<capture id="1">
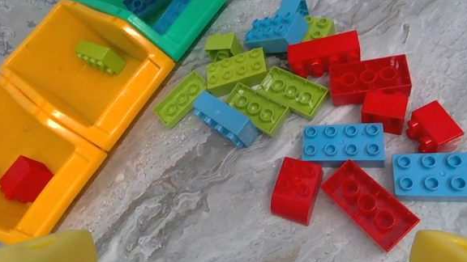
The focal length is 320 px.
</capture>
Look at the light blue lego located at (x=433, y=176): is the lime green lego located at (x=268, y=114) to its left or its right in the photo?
left

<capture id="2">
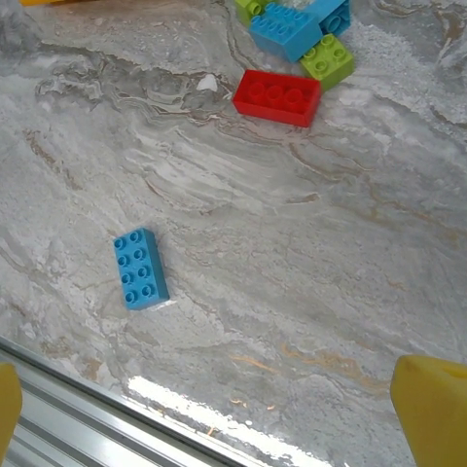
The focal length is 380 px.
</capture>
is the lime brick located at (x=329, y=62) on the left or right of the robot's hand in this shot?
right

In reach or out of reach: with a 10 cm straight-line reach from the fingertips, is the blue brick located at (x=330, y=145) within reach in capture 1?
No.

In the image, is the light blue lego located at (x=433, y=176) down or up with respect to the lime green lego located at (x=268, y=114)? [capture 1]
down

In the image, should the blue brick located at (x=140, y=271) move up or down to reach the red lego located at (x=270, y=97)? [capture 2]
up

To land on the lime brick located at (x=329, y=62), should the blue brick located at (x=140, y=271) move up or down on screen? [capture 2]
up

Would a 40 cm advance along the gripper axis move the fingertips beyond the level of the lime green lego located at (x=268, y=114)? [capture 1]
Yes.

